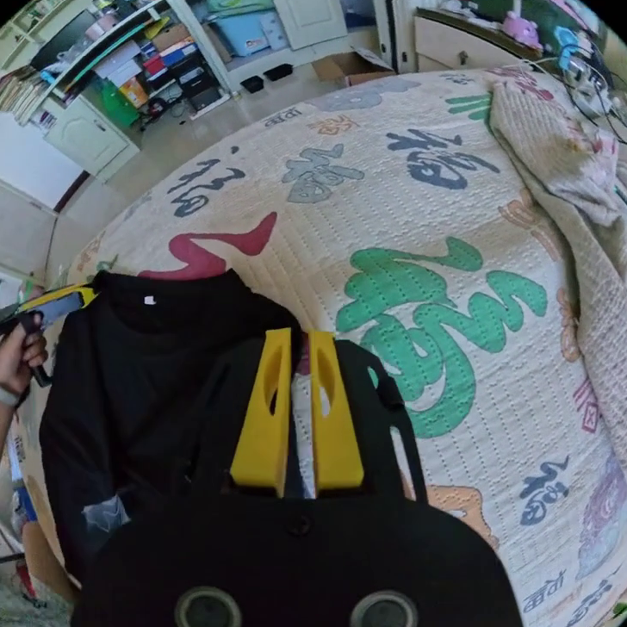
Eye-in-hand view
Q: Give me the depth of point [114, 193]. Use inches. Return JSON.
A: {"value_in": 43.1}
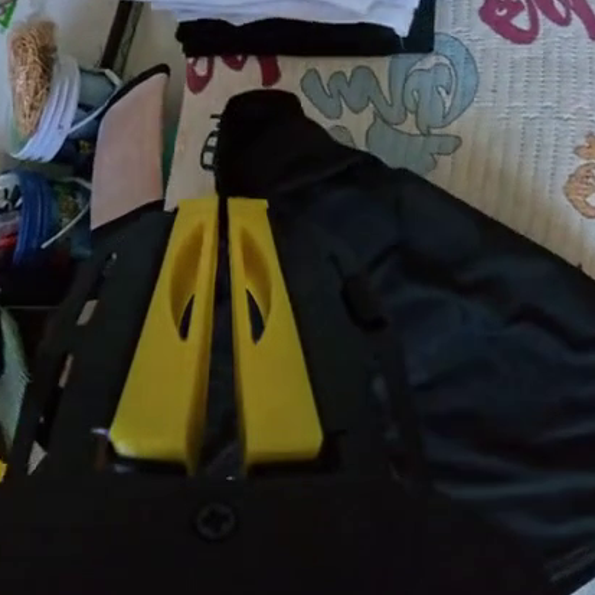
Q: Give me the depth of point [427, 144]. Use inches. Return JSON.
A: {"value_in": 11.6}
